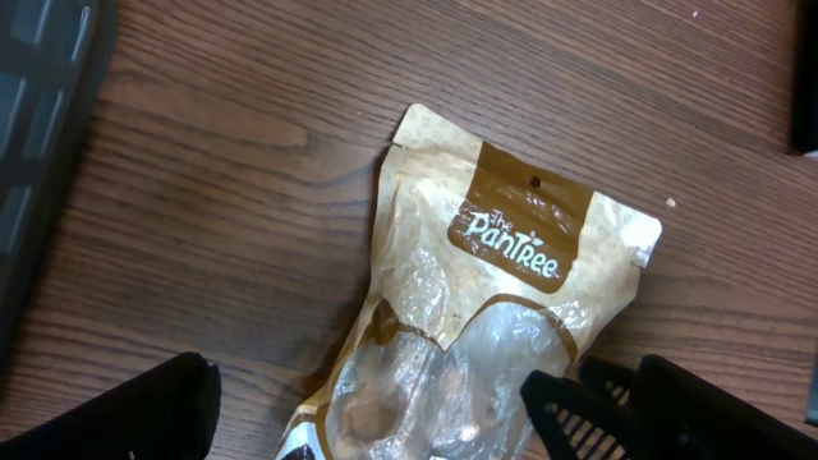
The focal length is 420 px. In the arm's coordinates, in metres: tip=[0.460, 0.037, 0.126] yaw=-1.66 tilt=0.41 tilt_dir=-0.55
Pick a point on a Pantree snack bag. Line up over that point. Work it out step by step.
Pantree snack bag: pixel (509, 251)
Going straight down, the gripper lands at: (362, 272)
Gap right in the image: about 0.072 m
Gap up in the image: about 0.013 m
Image right, in the arm's axes = (cos(yaw), sin(yaw)) = (cos(-1.66), sin(-1.66)) = (-0.089, -0.996)
Image up, in the arm's axes = (-sin(yaw), cos(yaw)) = (0.996, -0.089)
Move = gap right * image right + gap up * image up = 0.072 * (-0.089, -0.996) + 0.013 * (0.996, -0.089) = (0.007, -0.073) m
Target = tip + move = (0.460, 0.037) + (0.007, -0.073) = (0.467, -0.036) m
Length of the move = sqrt(0.007^2 + (-0.073)^2) = 0.073 m
Lined up before the move (within 0.02 m)? 0.073 >= 0.02, so no
